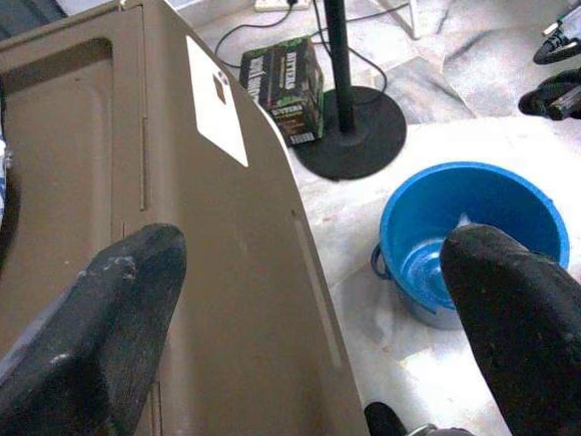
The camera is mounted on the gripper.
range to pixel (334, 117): 1.040 metres
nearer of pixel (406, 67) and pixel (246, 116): pixel (246, 116)
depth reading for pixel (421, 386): 0.757 metres
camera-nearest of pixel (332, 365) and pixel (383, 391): pixel (332, 365)
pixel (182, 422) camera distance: 0.142 metres
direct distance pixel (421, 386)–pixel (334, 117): 0.648 metres
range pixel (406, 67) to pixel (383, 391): 0.808 metres
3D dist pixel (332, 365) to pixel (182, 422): 0.154 metres
